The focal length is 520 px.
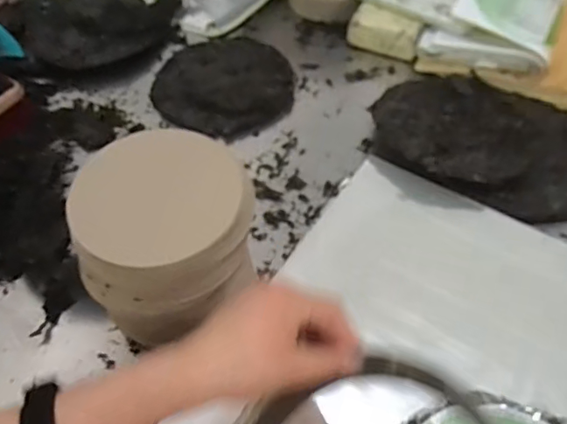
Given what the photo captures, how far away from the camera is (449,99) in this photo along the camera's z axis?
662 millimetres

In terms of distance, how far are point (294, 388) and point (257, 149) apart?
1.200 feet

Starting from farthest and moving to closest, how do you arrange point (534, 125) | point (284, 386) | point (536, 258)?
point (534, 125)
point (536, 258)
point (284, 386)

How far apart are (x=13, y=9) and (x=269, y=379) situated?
0.730m

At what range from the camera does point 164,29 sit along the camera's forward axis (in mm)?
801

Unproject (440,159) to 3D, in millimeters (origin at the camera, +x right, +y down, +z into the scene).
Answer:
(170, -57, 572)

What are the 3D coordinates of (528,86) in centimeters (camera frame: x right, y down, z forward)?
(32.2, -16.6, 69.4)

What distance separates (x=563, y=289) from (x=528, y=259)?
0.143 feet

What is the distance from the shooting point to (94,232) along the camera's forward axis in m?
0.418

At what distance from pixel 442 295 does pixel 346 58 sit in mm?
394

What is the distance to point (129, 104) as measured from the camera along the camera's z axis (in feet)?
2.344

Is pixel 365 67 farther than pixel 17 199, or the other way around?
pixel 365 67

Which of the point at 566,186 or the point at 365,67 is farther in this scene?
the point at 365,67

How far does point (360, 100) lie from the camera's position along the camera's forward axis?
2.356 ft

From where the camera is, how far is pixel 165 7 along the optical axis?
0.823 m

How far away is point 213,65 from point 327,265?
35.3 cm

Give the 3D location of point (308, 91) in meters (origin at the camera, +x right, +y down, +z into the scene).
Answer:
(0.035, -0.168, 0.726)

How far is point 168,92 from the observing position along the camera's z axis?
0.701m

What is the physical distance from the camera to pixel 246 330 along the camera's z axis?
34.0cm

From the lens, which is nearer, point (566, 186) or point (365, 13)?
point (566, 186)

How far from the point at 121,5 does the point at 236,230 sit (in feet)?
1.825

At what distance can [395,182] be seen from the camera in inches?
24.50

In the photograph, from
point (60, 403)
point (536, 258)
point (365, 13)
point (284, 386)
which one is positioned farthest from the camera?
point (365, 13)
